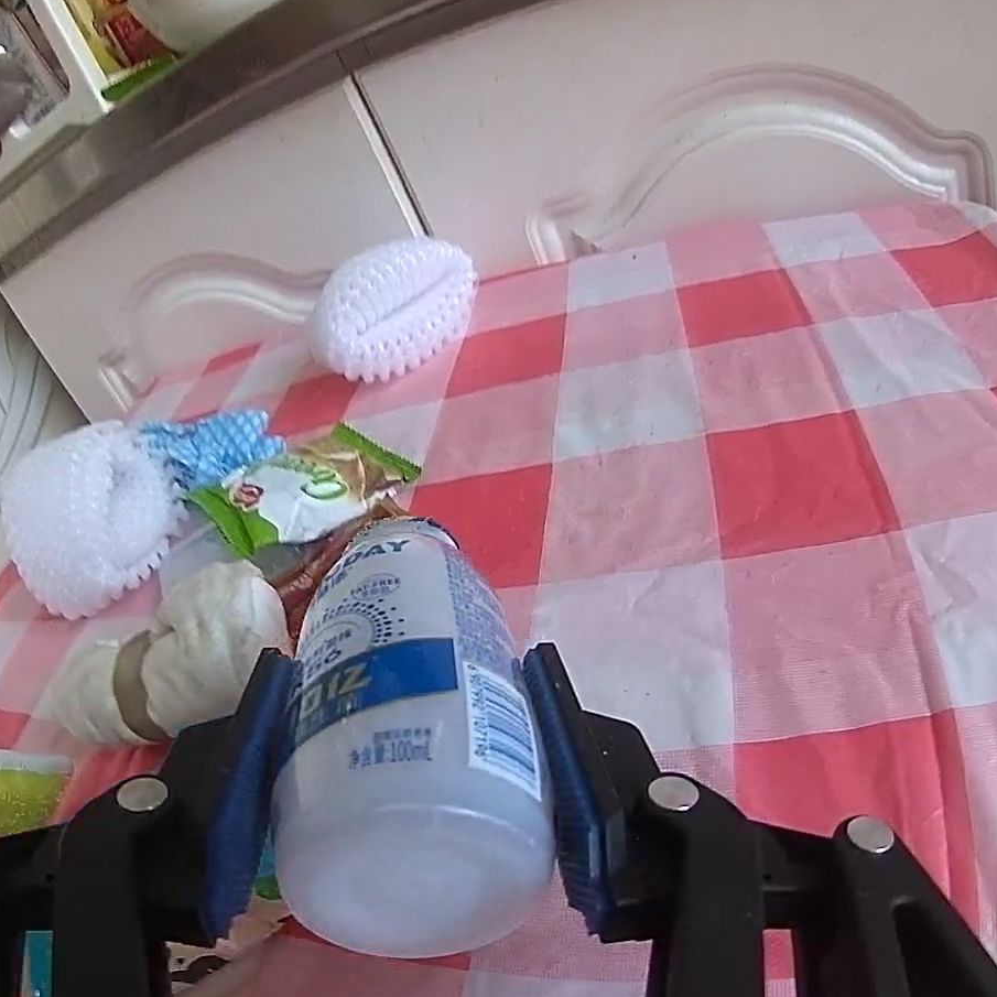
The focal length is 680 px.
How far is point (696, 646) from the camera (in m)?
0.159
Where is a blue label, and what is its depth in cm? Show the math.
Location: (415, 668)
Edge pixels: (298, 711), (454, 654)
Span in pixels = √((454 − 298)² + (711 − 654)²) = 166 px
Real span ≈ 2.5 cm
Depth = focal length × real span ÷ span in pixels = 680 × 2.5 ÷ 166 = 10.2 cm
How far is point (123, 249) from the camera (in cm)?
45.7
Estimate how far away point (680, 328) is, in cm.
26.6
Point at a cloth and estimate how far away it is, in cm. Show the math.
Location: (207, 448)
Edge pixels: (162, 457), (282, 438)
Span in pixels = √((282 − 162)² + (457 − 438)²) = 121 px
Real span ≈ 5.6 cm
Depth = focal length × real span ÷ span in pixels = 680 × 5.6 ÷ 121 = 31.5 cm
